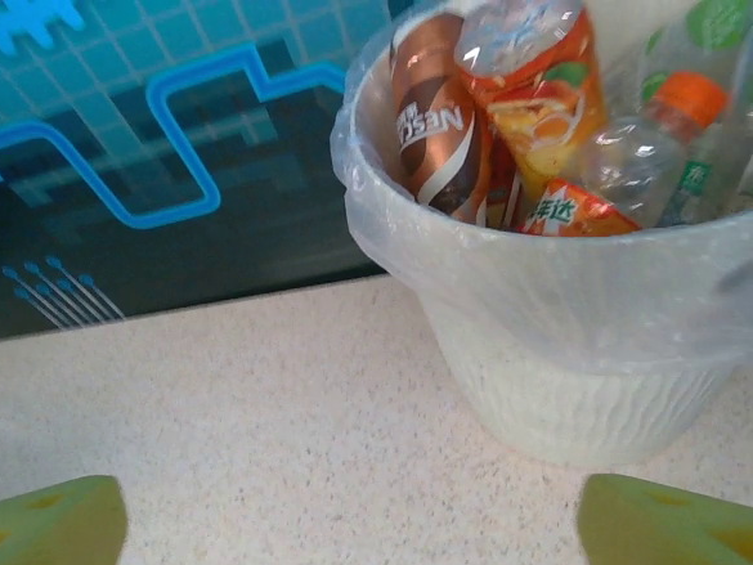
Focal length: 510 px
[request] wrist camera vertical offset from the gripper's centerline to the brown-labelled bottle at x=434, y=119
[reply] 4.6 centimeters up
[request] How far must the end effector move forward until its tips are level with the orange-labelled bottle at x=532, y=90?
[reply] 19.9 centimeters
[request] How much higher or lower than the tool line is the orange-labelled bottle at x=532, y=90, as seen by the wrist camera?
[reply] 6.2 centimeters up
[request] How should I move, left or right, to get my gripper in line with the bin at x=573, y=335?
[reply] right
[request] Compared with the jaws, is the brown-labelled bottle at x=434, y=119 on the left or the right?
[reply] right
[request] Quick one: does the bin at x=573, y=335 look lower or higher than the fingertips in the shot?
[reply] higher
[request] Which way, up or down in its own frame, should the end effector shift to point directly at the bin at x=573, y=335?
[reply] down
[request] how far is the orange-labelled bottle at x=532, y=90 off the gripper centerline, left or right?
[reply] 9.0 centimeters to the right
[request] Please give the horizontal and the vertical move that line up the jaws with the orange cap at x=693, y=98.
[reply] 16.6 centimeters to the right, then 5.9 centimeters up
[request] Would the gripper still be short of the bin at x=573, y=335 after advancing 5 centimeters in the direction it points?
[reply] yes
